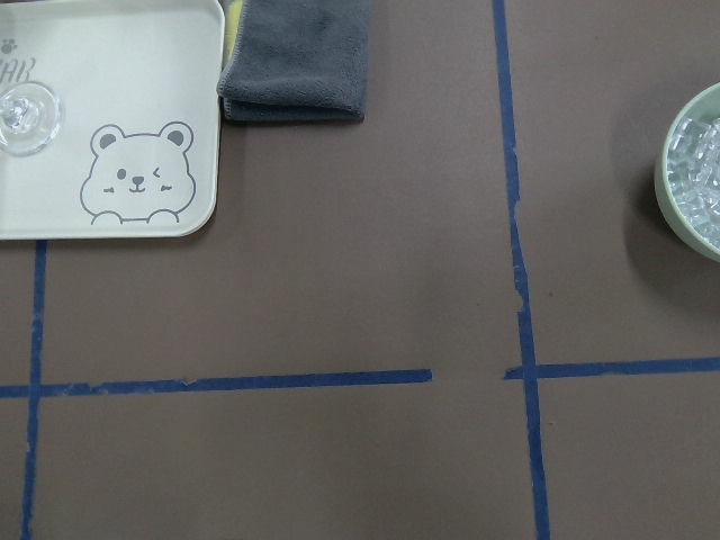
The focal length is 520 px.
Can you estimate how far the surface at <221, 34> is from the surface at <459, 116>? approximately 22.1 cm
Is the surface at <663, 92> nearer than 20 cm to the camera or not? no
distance camera the surface at <221, 34> approximately 45.7 cm
Tell me how far into the scene the surface at <440, 110> sits, measured from the camera. approximately 42.9 cm
What's the depth to the surface at <459, 116>? approximately 42.7 cm
